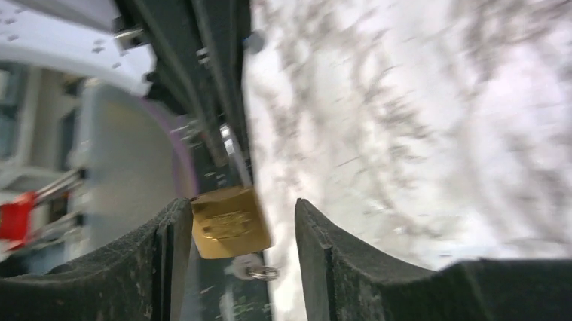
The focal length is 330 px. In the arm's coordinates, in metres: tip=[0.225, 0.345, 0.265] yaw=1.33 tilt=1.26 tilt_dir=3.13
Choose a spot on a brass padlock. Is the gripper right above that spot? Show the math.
Brass padlock: at (231, 233)
Where the gripper would land: (242, 205)
Offset right in the image ≈ -0.009 m
Offset up in the image ≈ -0.011 m
Image right, in the arm's axes = (cos(yaw), sin(yaw)) = (cos(1.33), sin(1.33)) = (0.238, 0.971)
Image up, in the arm's axes = (-sin(yaw), cos(yaw)) = (-0.971, 0.238)
Move = offset right · image right + offset up · image up = -0.009 · (0.238, 0.971) + (-0.011) · (-0.971, 0.238) = (0.009, -0.011) m
New position = tip + move = (0.225, 0.345) + (0.009, -0.011) = (0.234, 0.334) m
Length of the move = √(0.009² + (-0.011)²) = 0.014 m
Lined up (within 0.02 m)? 0.014 < 0.02, so yes
